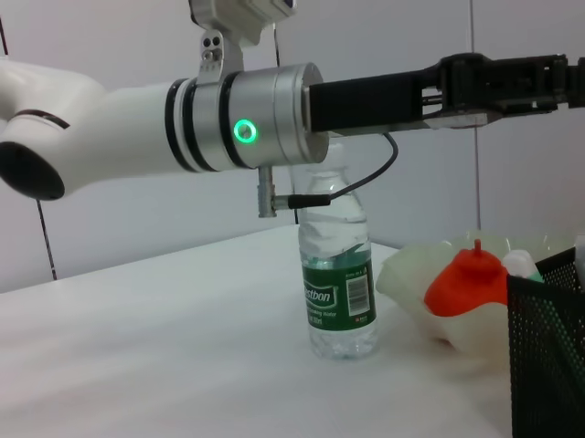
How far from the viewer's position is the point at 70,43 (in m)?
0.781

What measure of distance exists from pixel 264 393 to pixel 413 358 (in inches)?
4.93

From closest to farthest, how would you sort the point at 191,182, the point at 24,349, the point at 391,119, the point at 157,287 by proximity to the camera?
the point at 391,119 → the point at 24,349 → the point at 157,287 → the point at 191,182

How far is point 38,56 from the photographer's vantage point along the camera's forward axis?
0.766m

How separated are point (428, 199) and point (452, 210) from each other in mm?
42

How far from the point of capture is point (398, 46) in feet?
2.287

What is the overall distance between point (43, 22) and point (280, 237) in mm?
459

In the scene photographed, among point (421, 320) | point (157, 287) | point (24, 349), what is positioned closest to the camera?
point (421, 320)

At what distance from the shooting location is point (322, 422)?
0.381 m

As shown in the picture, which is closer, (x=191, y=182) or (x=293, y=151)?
(x=293, y=151)

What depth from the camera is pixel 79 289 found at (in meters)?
0.743

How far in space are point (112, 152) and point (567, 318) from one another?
0.288 metres

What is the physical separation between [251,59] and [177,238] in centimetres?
31.7

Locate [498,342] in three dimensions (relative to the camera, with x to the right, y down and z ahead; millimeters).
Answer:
(149, 91, 416)

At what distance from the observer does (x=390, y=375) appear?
433 millimetres

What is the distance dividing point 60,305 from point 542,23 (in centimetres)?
62.1

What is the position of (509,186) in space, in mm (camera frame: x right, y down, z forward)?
(225, -36, 595)

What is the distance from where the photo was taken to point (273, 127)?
1.086ft

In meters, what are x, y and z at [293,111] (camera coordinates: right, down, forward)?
(-0.003, -0.064, 0.325)

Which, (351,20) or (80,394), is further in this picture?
(351,20)

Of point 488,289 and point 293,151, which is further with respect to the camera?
point 488,289

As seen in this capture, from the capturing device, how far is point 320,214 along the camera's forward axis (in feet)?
1.452

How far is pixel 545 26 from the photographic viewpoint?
0.525m
